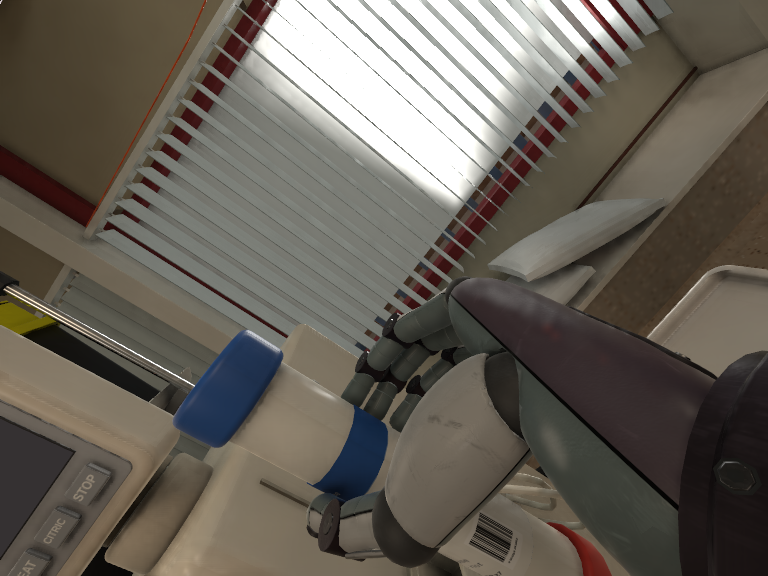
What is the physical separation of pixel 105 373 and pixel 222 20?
1273mm

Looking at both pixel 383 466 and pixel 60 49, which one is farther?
pixel 60 49

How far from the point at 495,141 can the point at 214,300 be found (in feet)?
4.894

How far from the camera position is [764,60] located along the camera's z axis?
1.211m

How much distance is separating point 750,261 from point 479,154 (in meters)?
1.118

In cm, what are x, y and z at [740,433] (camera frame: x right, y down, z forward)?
(4.5, 1.8, 3.9)

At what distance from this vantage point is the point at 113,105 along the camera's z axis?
128.4 centimetres

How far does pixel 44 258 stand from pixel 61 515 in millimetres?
1697

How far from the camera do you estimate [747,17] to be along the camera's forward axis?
120.3cm

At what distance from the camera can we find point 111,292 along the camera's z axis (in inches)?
52.59

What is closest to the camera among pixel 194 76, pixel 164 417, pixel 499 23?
pixel 164 417

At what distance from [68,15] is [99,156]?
20.06 inches

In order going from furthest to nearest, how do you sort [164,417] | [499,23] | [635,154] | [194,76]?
[635,154] > [499,23] > [194,76] > [164,417]

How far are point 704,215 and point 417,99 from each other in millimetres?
1259

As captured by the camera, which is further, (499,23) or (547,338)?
(499,23)

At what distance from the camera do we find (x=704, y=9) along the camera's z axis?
1.266 meters

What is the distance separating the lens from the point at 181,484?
345 mm

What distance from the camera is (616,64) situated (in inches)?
56.46

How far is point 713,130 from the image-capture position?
121.1 centimetres

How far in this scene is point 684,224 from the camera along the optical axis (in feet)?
4.012

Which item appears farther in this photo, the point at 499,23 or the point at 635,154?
the point at 635,154

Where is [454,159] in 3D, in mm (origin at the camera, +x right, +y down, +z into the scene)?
(336, -613, 1487)

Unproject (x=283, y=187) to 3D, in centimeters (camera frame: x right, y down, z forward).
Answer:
(-46.5, -46.5, 144.2)
